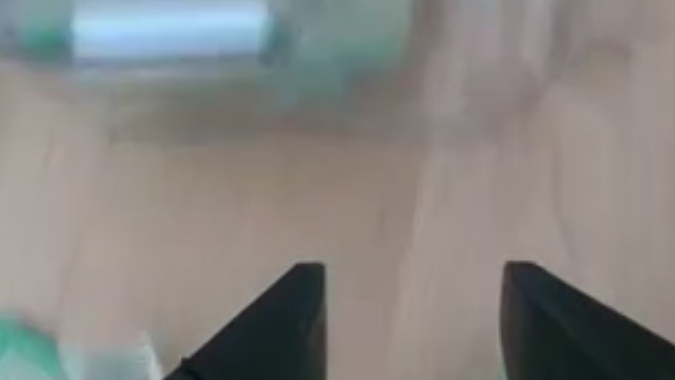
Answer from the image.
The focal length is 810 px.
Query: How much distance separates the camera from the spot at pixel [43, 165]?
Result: about 0.244 meters
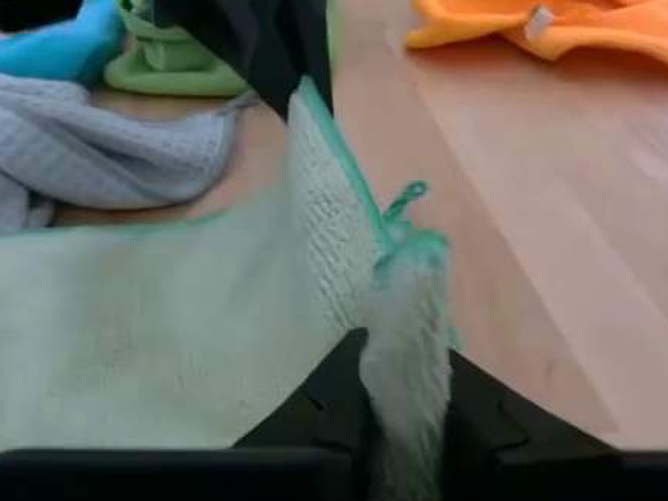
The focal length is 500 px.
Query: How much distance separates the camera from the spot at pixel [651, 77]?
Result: about 0.337 meters
